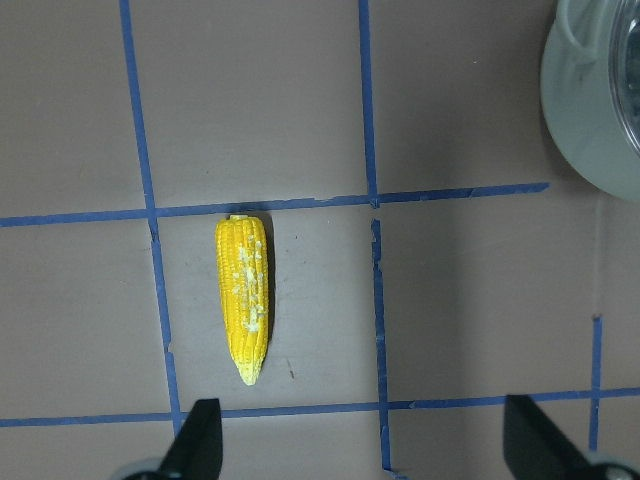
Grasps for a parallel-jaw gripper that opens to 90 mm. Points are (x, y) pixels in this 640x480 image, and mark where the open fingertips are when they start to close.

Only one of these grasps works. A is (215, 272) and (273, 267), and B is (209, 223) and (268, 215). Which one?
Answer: A

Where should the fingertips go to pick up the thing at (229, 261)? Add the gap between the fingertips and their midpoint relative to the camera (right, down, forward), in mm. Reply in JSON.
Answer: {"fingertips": [[214, 302], [279, 300]], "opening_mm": 70, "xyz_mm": [-84, 68, 501]}

